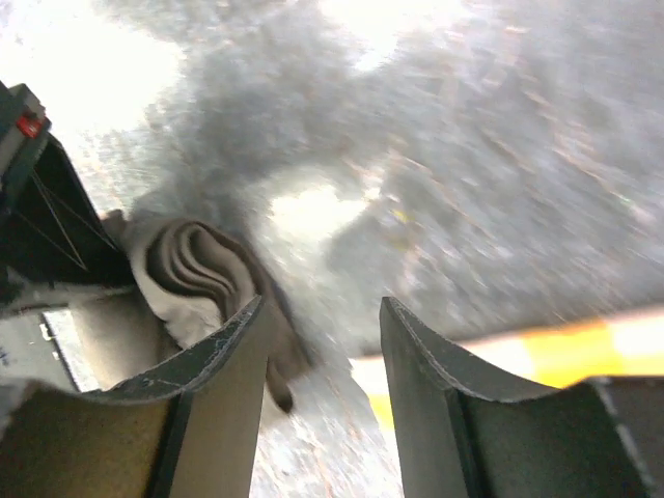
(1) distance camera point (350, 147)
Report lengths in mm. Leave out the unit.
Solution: 150
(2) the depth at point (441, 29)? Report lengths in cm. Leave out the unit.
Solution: 12.6
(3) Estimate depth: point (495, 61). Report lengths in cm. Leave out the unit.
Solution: 12.3
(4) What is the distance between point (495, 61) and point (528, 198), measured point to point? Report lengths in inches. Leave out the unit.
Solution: 1.8
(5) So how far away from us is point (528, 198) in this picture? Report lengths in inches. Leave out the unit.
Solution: 5.3
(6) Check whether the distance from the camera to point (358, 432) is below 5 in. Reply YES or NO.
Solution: NO
